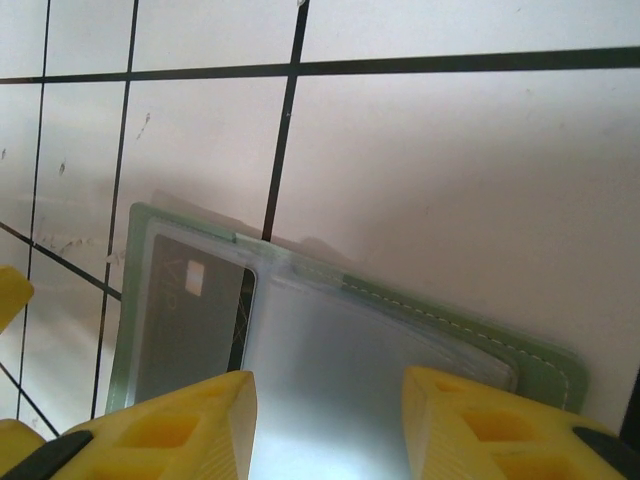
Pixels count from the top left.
**Question:** Along the viewing direction, how far away is point (485, 280)?
Options: 18.4 centimetres | 8.8 centimetres
**Answer:** 8.8 centimetres

**Question:** Along the viewing direction, how far away is point (597, 283)?
Options: 7.6 centimetres | 4.1 centimetres
**Answer:** 7.6 centimetres

**Question:** Along the viewing direction, how far away is point (507, 88)?
Options: 8.5 centimetres | 1.3 centimetres | 2.5 centimetres | 4.6 centimetres
**Answer:** 8.5 centimetres

**Question:** Along the viewing direction, how far away is point (26, 355)?
Options: 25.6 centimetres | 14.9 centimetres
**Answer:** 25.6 centimetres

